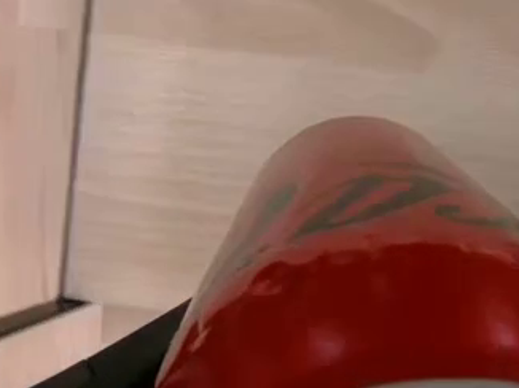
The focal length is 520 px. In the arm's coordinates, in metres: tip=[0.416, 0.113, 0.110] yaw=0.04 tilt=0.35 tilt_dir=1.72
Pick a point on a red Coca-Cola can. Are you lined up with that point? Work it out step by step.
Red Coca-Cola can: at (405, 368)
Where the gripper would land: (379, 314)
Gap right in the image ≈ -0.001 m
Gap up in the image ≈ 0.004 m
Image right, in the arm's axes = (cos(yaw), sin(yaw)) = (cos(0.04), sin(0.04)) = (0.999, 0.040)
Image up, in the arm's axes = (-sin(yaw), cos(yaw)) = (-0.040, 0.999)
Move = gap right · image right + gap up · image up = -0.001 · (0.999, 0.040) + 0.004 · (-0.040, 0.999) = (-0.001, 0.004) m
Goal = tip + move = (0.416, 0.113) + (-0.001, 0.004) = (0.415, 0.117) m
Distance to move = √((-0.001)² + 0.004²) = 0.004 m
Lined up (within 0.02 m)? 0.004 < 0.02, so yes
